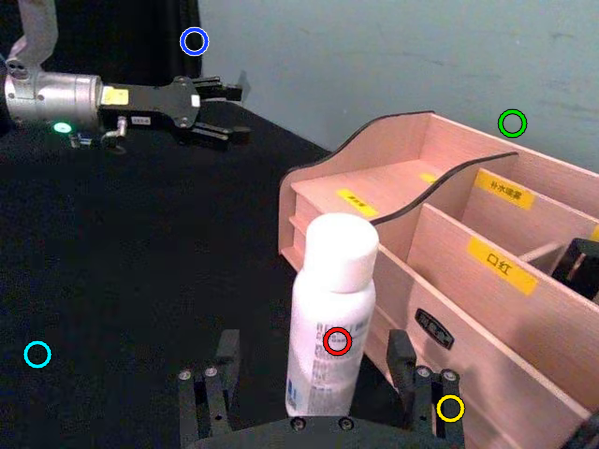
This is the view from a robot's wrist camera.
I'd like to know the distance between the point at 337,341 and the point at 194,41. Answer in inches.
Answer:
37.2
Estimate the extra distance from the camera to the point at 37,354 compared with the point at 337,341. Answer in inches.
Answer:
3.4
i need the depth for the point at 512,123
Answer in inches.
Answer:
16.0
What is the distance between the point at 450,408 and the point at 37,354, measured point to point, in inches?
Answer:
11.5
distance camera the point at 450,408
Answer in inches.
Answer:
4.8
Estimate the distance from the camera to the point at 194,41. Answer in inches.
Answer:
36.3
